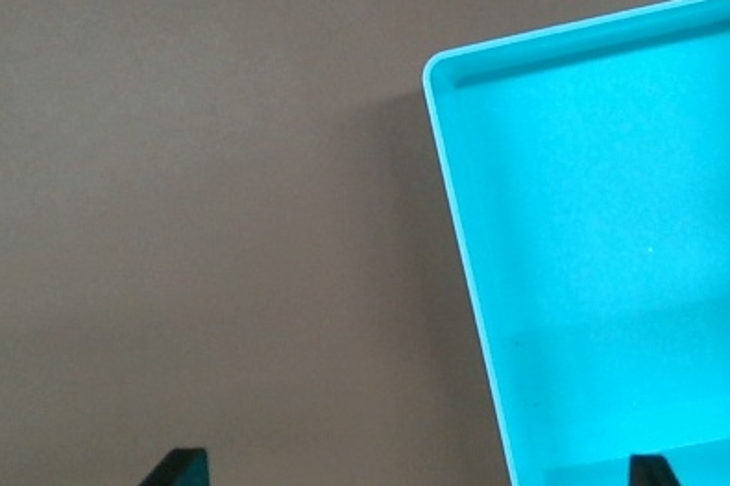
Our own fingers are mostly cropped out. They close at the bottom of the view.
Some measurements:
- alignment offset from the gripper's centerline to the turquoise bin at pixel [662, 170] (cm): 14.7 to the right and 4.7 up
- estimated depth of the turquoise bin at pixel [662, 170] (cm): 50.1
